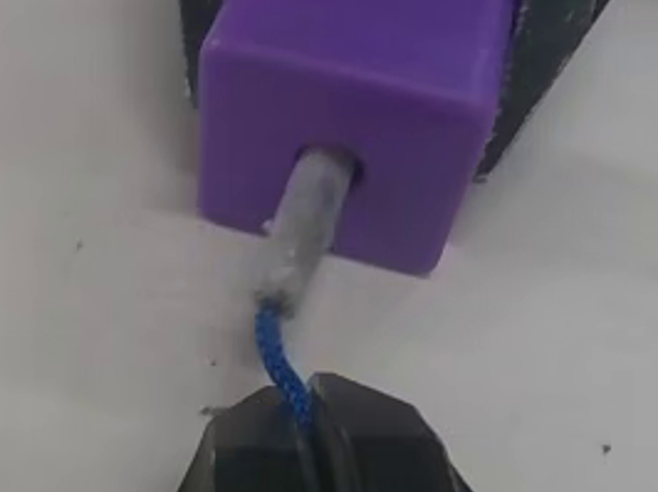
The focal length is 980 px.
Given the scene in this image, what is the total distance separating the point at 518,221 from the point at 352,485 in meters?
0.055

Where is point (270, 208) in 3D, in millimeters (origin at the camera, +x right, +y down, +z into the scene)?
(-7, -4, 108)

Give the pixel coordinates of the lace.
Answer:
[275, 352]

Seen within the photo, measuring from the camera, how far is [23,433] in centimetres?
9.3

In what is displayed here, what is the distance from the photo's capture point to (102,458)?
0.093 meters

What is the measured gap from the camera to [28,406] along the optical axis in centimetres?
9.5

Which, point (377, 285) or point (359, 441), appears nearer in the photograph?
point (359, 441)

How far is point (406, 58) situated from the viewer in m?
0.095

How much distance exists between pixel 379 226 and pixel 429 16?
2.2cm

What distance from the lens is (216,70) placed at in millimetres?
94

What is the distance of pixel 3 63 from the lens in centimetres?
12.3

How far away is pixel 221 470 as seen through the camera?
0.258 ft

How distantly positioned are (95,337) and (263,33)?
0.116 ft

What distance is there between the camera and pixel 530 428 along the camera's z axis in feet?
0.335

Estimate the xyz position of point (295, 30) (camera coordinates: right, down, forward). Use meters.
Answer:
(-0.003, -0.020, 0.095)

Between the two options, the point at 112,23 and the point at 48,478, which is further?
the point at 112,23

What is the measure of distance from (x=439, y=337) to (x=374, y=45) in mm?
32
